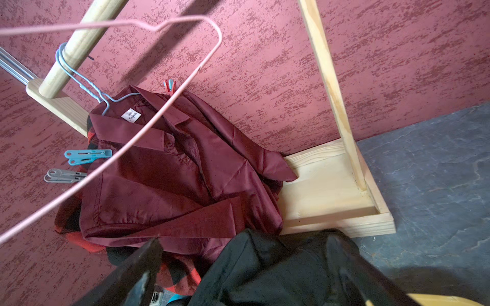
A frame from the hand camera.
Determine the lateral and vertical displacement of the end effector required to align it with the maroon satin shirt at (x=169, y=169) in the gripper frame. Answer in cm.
left 16.4 cm; down 12.1 cm
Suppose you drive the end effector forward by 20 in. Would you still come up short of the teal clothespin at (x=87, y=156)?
no
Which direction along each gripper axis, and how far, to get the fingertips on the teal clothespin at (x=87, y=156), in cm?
left 24.7 cm; down 4.3 cm; forward 17.3 cm
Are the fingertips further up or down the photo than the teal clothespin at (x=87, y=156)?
down
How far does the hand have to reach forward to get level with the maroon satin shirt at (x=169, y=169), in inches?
~10.2 in
